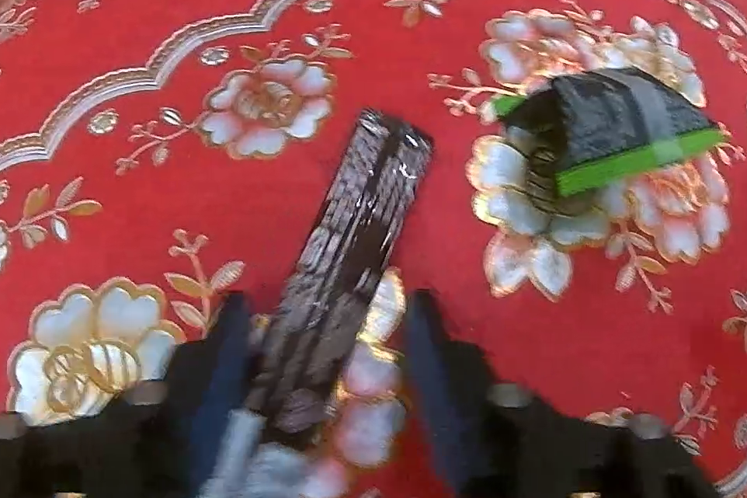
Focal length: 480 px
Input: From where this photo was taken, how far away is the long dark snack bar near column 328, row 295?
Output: Its depth is about 0.124 m.
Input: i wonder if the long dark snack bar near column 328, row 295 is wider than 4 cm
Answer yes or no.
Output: No.
